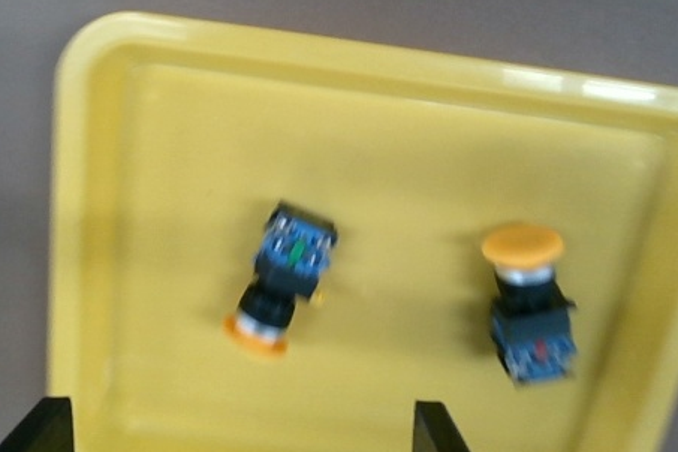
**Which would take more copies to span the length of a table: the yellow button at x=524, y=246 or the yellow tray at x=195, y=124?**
The yellow button.

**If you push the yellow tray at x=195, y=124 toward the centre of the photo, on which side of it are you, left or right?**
Left.

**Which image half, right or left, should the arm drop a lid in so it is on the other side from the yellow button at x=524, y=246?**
Left.

